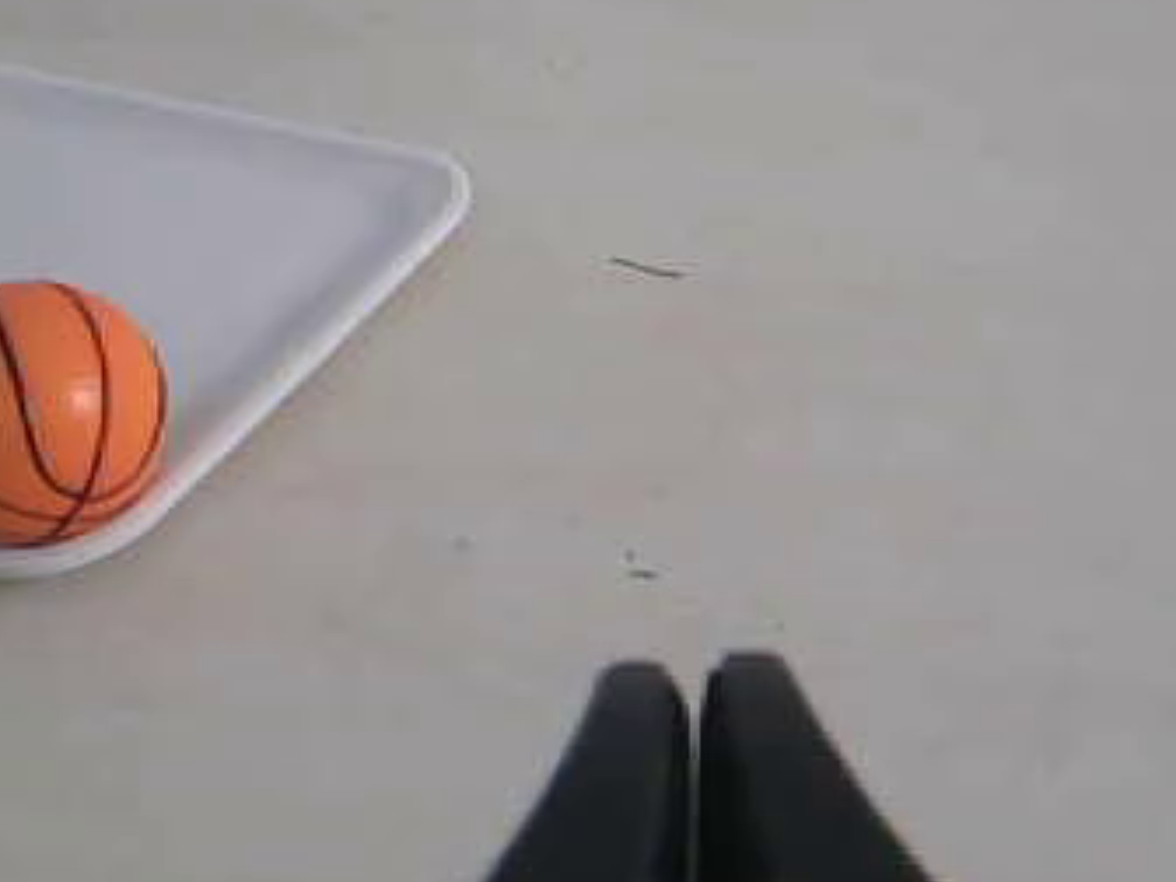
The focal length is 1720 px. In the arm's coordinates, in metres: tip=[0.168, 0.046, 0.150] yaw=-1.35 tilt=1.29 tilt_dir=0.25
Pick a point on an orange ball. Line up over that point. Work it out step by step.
Orange ball: at (22, 414)
Where the gripper would land: below the image
Offset right in the image ~ -0.149 m
Offset up in the image ~ 0.208 m
Image right, in the arm's axes = (cos(yaw), sin(yaw)) = (cos(-1.35), sin(-1.35)) = (0.219, -0.976)
Image up, in the arm's axes = (-sin(yaw), cos(yaw)) = (0.976, 0.219)
Move = offset right * image right + offset up * image up = -0.149 * (0.219, -0.976) + 0.208 * (0.976, 0.219) = (0.170, 0.191) m
Goal = tip + move = (0.168, 0.046) + (0.170, 0.191) = (0.338, 0.237) m
Distance to move = sqrt(0.170**2 + 0.191**2) = 0.256 m
Lined up before the move (within 0.02 m)? 0.256 >= 0.02, so no
